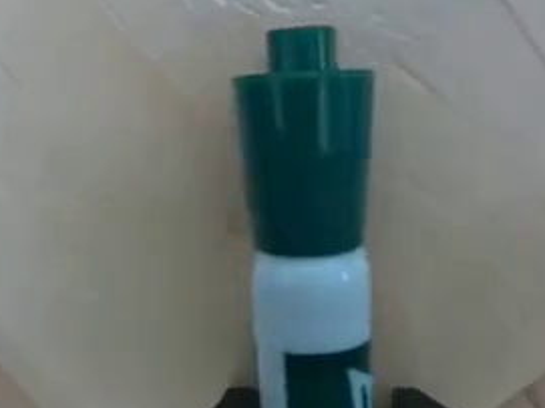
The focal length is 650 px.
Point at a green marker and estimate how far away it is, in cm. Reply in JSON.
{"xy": [306, 101], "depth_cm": 8.0}
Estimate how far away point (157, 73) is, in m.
0.09
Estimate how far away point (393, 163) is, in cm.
9.5
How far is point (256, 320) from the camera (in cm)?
9.4
